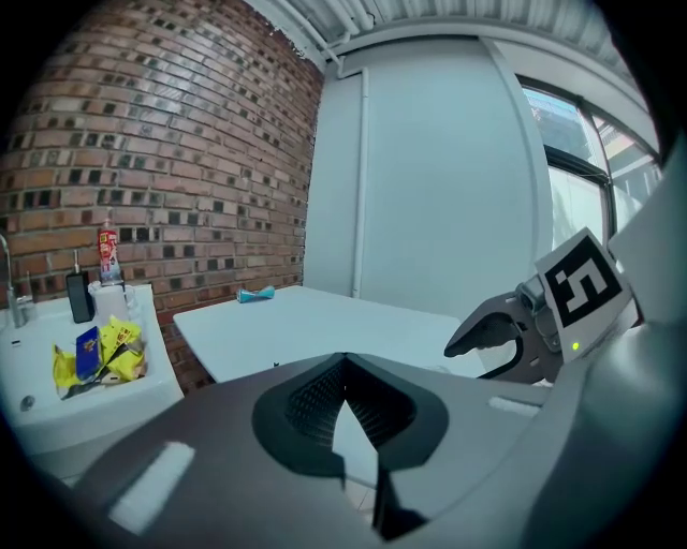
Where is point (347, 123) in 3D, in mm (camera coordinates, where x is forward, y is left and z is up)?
(850, -30, 995)

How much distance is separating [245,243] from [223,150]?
43.8cm

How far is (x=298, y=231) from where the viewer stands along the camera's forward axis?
101.2 cm

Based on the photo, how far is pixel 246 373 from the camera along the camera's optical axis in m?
0.231

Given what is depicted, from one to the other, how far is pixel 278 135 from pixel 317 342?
105.1cm

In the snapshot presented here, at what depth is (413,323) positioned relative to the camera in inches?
19.69

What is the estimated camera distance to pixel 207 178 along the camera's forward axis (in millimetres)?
480

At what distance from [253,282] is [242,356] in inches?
22.81

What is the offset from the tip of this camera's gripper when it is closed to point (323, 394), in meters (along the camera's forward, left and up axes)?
(-0.039, 0.018, -0.009)

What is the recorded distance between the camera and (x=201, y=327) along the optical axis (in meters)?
0.335

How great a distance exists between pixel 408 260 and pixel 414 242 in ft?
0.307

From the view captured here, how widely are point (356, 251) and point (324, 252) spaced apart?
0.231 meters

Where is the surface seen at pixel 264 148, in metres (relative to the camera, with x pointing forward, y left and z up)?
(0.668, 0.405, 0.647)

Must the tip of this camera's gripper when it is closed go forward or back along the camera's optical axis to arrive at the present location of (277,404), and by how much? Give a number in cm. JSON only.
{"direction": "back", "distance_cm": 6.3}

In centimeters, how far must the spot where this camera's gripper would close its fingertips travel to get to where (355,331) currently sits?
33.9

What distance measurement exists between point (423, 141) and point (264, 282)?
1.168 metres

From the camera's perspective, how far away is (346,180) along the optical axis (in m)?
0.901

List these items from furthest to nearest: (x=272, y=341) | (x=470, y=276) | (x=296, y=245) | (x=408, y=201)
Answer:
(x=296, y=245), (x=408, y=201), (x=470, y=276), (x=272, y=341)

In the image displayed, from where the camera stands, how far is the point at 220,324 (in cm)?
37.2

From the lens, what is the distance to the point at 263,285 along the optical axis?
83.4 cm

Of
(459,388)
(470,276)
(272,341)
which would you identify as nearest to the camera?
(459,388)

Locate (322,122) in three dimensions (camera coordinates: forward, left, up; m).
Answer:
(0.930, 0.148, 1.107)

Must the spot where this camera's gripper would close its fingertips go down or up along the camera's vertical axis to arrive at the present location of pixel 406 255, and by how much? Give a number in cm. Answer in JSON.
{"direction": "up", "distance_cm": 14.2}

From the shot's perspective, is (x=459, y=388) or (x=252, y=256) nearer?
(x=459, y=388)

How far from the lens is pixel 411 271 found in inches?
31.28

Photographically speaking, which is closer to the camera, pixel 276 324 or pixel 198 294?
pixel 276 324

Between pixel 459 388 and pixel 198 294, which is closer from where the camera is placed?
pixel 459 388
